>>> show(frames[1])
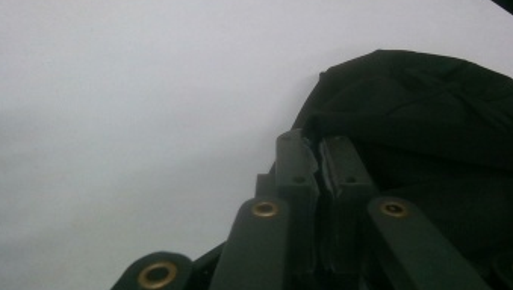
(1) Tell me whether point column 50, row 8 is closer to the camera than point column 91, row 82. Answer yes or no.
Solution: no
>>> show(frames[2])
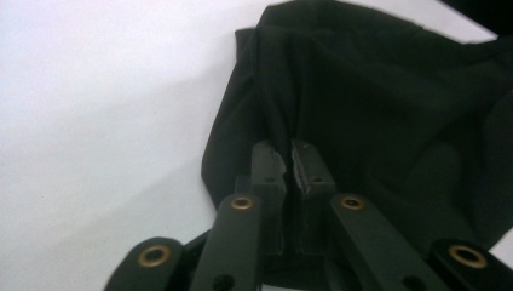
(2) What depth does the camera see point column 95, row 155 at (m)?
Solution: 0.116
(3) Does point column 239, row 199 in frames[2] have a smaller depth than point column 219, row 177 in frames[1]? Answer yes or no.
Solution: yes
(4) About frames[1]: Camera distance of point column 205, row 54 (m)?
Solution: 0.245
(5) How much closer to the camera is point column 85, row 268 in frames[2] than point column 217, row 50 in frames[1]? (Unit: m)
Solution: 0.158
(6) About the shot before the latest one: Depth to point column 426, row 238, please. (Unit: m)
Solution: 0.061
